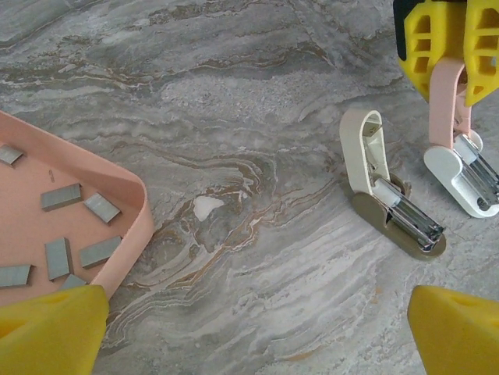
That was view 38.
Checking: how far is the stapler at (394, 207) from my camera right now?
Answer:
20cm from the camera.
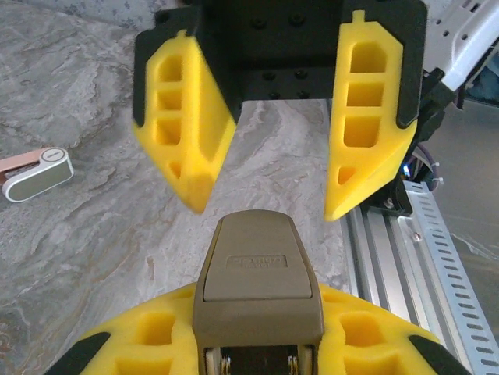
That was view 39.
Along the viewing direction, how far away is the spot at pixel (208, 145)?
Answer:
Estimated at 13cm.
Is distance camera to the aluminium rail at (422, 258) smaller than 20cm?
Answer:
No
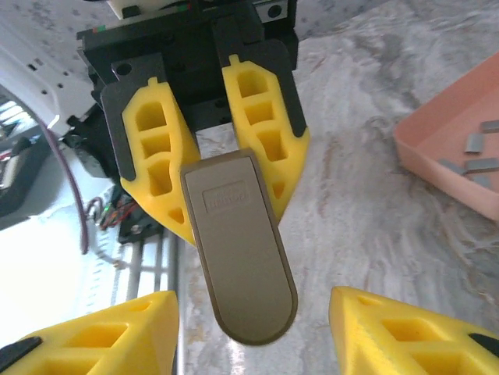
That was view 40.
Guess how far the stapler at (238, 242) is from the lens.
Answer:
I'd say 10cm.
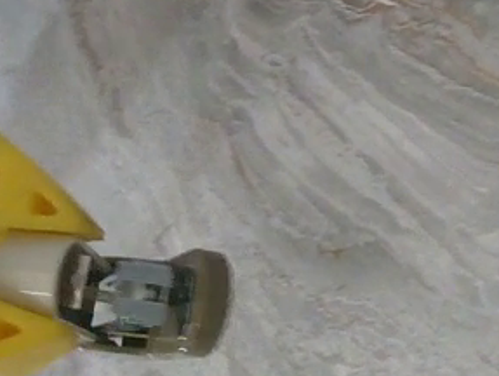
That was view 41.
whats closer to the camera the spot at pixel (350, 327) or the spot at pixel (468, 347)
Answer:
That's the spot at pixel (468, 347).
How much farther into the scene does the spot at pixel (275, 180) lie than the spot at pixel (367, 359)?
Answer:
The spot at pixel (275, 180) is 5cm farther back.
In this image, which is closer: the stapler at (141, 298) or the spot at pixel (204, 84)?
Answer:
The stapler at (141, 298).
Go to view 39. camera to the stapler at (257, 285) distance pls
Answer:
It's 7cm away.
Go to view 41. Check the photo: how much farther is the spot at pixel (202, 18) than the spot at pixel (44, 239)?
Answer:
The spot at pixel (202, 18) sits 15cm further back.
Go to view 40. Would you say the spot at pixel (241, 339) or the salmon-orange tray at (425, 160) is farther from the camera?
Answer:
Farther: the salmon-orange tray at (425, 160)
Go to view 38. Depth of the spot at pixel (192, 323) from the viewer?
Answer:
The spot at pixel (192, 323) sits about 18cm away.
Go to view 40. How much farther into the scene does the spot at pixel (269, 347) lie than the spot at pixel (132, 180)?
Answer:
Roughly 15cm.
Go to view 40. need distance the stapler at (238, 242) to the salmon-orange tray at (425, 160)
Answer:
It's about 25cm.
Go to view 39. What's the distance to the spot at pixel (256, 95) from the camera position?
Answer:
I'd say 17cm.
